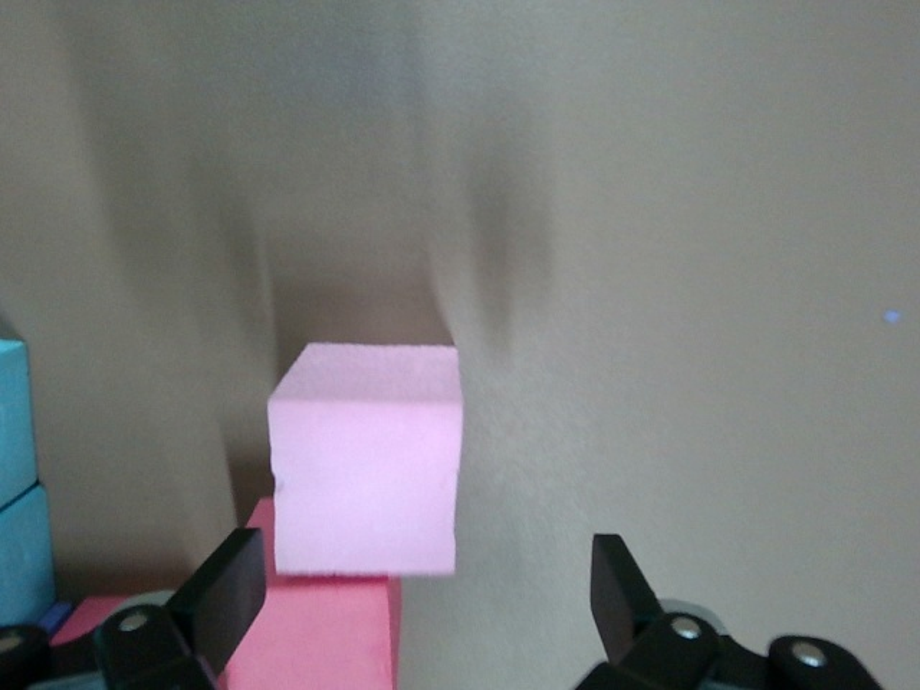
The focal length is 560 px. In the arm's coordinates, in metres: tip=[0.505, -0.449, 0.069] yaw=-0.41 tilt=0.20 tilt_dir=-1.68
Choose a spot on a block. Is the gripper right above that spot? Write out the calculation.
Block: pixel (365, 417)
Going straight down, the gripper lands at: (429, 547)
Gap right in the image ≈ -0.017 m
Gap up in the image ≈ 0.044 m
Image right, in the arm's axes = (cos(yaw), sin(yaw)) = (cos(-0.41), sin(-0.41)) = (0.917, -0.399)
Image up, in the arm's axes = (-sin(yaw), cos(yaw)) = (0.399, 0.917)
Move = gap right × image right + gap up × image up = -0.017 × (0.917, -0.399) + 0.044 × (0.399, 0.917) = (0.002, 0.047) m
Goal = tip + move = (0.505, -0.449) + (0.002, 0.047) = (0.507, -0.402) m
Length of the move = √(0.002² + 0.047²) = 0.047 m
Lined up (within 0.02 m)? 0.047 ≥ 0.02, so no
